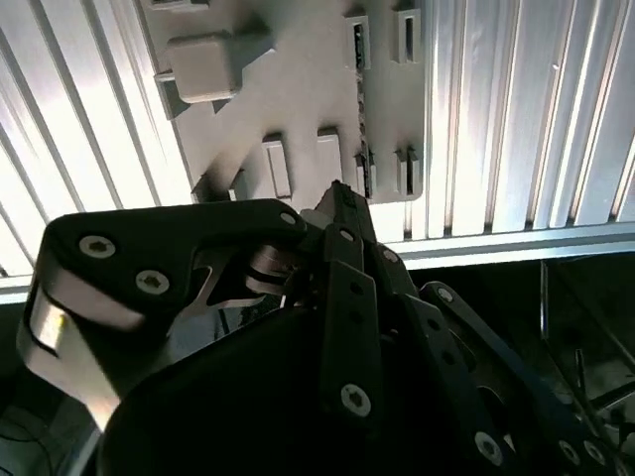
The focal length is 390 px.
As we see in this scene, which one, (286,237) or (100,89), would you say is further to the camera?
(100,89)

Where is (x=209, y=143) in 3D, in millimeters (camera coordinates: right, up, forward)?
(-93, 80, 342)

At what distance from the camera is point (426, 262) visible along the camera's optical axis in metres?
0.408

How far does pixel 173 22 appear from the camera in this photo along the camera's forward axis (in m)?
0.294

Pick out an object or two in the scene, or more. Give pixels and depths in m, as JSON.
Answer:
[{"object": "grey holder plate", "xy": [298, 99], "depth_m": 0.321}]

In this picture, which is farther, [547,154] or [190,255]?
[547,154]

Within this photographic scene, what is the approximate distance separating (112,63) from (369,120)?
214 millimetres

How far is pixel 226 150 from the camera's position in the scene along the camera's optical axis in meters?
0.345

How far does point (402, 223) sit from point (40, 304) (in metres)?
0.340

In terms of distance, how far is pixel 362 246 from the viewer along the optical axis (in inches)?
4.95

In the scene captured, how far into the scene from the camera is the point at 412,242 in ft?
1.303

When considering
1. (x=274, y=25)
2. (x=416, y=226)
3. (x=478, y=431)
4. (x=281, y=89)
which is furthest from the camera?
(x=416, y=226)

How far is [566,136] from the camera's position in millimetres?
336

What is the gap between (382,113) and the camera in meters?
0.325

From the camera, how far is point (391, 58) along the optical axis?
0.993 feet

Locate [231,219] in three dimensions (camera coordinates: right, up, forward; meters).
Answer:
(-0.022, 0.004, 0.103)

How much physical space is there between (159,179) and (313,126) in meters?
0.154

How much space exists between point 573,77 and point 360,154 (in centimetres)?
18.0
